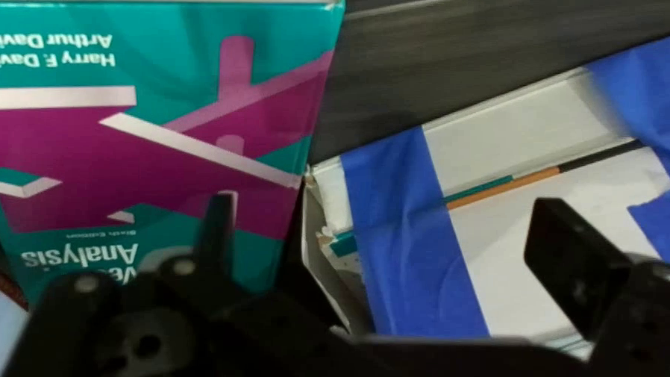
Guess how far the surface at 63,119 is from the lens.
About 21.3 cm
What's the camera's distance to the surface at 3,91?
About 19.7 cm
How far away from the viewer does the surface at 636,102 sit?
About 26.7 cm
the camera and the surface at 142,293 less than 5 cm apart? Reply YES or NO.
NO
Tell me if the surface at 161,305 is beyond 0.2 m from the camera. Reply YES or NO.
NO
